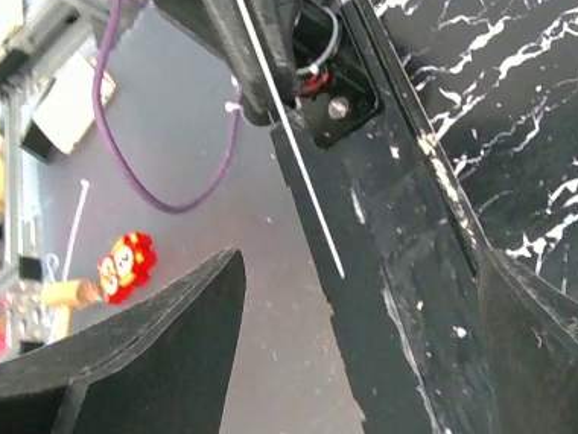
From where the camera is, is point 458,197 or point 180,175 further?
point 180,175

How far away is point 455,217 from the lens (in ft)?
1.365

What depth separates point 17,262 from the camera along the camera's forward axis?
77.2 cm

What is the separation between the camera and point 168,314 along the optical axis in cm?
10.3

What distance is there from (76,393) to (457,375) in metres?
0.358

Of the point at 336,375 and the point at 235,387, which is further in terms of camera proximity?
the point at 235,387

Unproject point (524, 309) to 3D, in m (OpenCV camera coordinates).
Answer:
(0.043, 0.017, 0.105)

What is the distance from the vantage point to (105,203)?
718 mm

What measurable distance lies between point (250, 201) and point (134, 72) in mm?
293

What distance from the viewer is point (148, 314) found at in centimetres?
10.3

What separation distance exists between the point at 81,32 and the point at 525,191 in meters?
0.713

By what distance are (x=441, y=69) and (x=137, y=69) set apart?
0.429 m

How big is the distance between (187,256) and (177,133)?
0.471 feet

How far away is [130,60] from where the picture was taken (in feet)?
2.503

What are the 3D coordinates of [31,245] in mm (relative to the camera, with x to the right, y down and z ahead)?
(-325, 35, 807)

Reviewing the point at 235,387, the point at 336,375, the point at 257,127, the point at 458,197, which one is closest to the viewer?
the point at 458,197

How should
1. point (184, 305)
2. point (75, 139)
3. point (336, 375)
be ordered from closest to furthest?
1. point (184, 305)
2. point (336, 375)
3. point (75, 139)

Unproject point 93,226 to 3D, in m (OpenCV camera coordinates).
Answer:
(-0.223, 0.009, 0.723)

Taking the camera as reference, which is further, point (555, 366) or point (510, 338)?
point (510, 338)

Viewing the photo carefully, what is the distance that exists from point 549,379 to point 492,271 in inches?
1.72

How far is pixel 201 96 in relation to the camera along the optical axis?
2.118 feet

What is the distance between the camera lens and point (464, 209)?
0.411m

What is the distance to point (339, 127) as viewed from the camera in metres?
0.499
